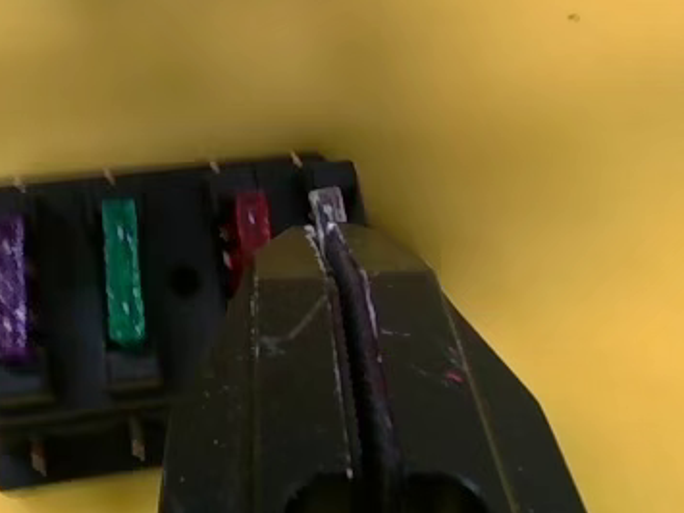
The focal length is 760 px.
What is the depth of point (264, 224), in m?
0.12
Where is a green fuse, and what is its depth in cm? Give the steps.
Position in the image: (122, 245)
Opposite edges: (119, 199), (128, 349)
Size in the image = √((128 - 119)² + (349 - 199)²) = 150 px
True size ≈ 2.4 cm
Distance = focal length · true size / size in the image = 760 · 2.4 / 150 = 12.2 cm
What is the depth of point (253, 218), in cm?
12.2
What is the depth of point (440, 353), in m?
0.07
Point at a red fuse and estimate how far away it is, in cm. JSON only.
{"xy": [253, 222], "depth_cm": 12.2}
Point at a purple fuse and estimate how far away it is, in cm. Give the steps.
Position in the image: (6, 232)
Opposite edges: (1, 218), (10, 361)
Size in the image = √((10 - 1)² + (361 - 218)²) = 143 px
True size ≈ 2.2 cm
Distance = focal length · true size / size in the image = 760 · 2.2 / 143 = 11.7 cm
